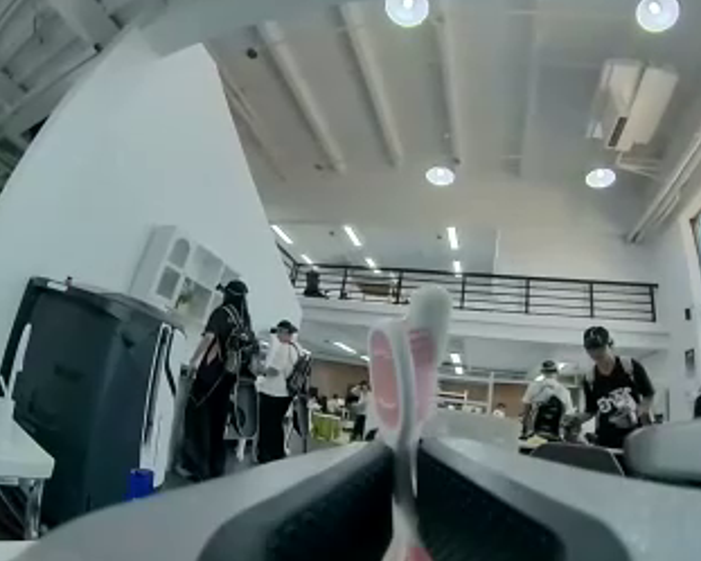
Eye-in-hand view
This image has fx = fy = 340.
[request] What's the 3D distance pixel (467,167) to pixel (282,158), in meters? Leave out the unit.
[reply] 4.2
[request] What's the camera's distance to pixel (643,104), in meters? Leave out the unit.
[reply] 3.3
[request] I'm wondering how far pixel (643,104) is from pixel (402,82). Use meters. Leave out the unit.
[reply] 3.8
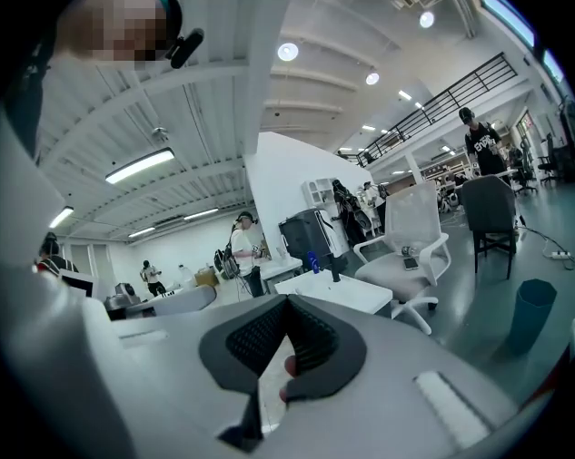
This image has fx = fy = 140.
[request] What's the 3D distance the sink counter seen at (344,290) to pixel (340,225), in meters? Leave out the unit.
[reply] 2.5
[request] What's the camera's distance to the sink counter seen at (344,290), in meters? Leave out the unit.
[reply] 0.6
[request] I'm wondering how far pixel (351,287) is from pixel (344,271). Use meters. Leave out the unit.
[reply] 1.5
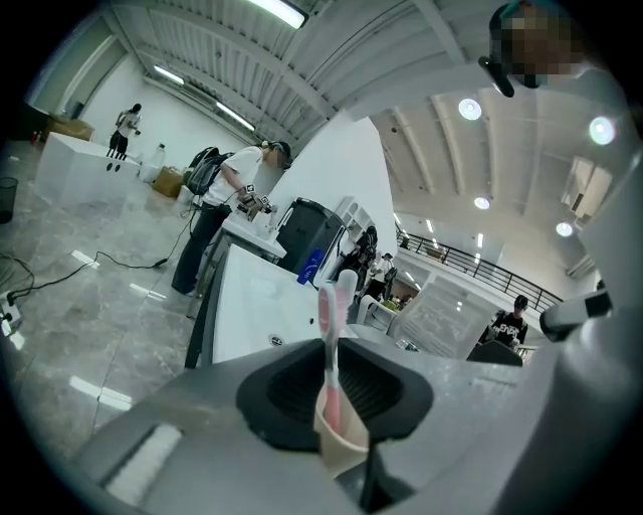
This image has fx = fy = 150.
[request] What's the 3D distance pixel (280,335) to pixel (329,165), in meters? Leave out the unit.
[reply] 2.8
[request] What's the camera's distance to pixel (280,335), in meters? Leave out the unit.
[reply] 0.3
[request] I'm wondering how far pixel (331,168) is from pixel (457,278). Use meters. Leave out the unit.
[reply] 5.2
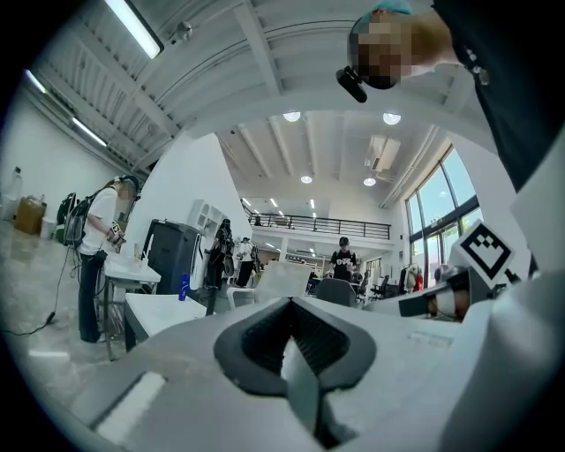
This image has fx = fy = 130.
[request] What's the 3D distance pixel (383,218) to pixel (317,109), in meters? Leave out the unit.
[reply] 6.5
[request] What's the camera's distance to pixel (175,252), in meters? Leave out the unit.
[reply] 1.2
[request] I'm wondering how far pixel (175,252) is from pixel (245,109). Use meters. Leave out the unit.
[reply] 1.8
